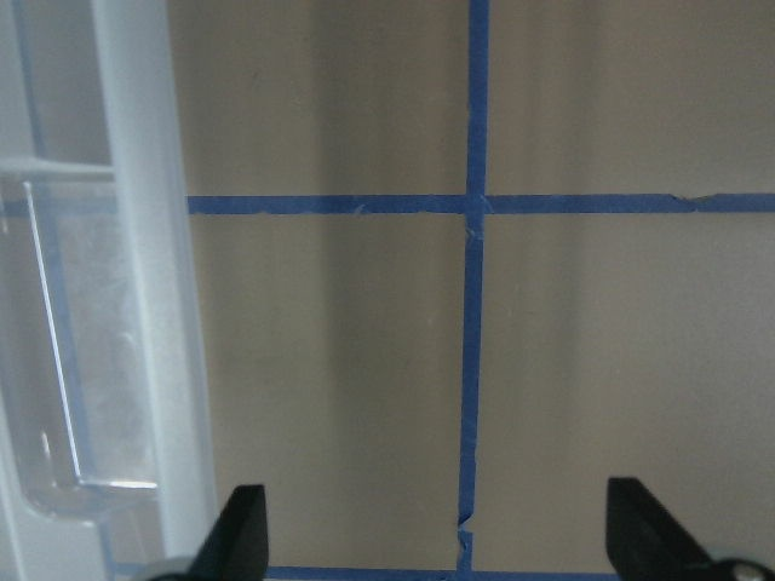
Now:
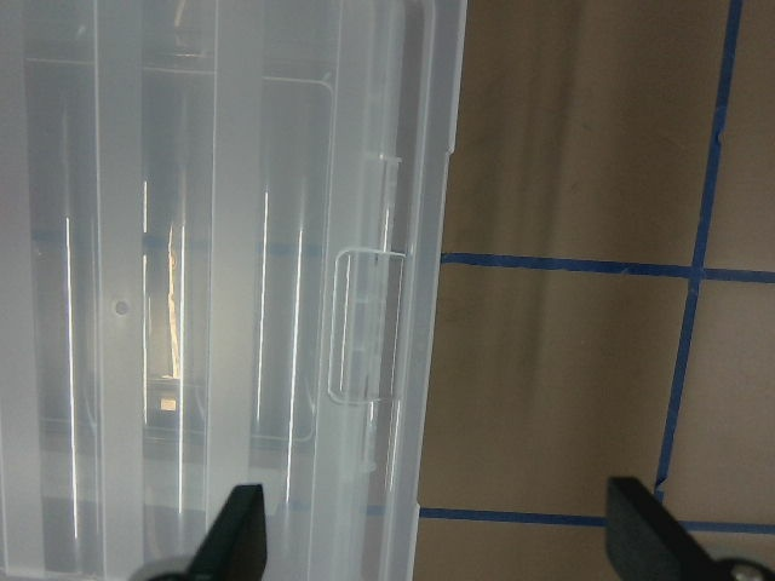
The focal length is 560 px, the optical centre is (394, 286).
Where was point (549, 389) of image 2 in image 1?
[276, 394]
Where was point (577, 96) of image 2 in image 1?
out of view
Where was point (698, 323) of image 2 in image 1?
[488, 284]
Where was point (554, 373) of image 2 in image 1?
[279, 371]
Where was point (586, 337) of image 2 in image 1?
[318, 314]
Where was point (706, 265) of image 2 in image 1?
[489, 191]
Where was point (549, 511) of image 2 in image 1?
[309, 563]
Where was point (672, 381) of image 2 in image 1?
[461, 374]
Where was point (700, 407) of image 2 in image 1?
[510, 410]
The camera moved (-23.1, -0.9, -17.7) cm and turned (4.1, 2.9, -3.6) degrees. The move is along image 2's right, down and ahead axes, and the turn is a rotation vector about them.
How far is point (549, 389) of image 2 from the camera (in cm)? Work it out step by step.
In image 1: (276, 394)
Lens distortion: small
Without the rotation = (276, 394) rotated by (-4.1, -2.9, 3.6) degrees = (236, 429)
Parallax in x = 236 − 549 = -313 px
Pixels from centre = 236 − 394 = -158 px
Depth = (focal length × move right − pixels from centre × move ahead) ÷ parallax = (560 × (-23.1) − (-158) × (-17.7)) ÷ (-313) = (-12936 − 2796.6) ÷ (-313) = -15732.6 ÷ (-313) = 50.3 cm
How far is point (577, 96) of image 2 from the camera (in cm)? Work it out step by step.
In image 1: out of view, so can't triangulate
Depth by eye ≈ 45.7 cm
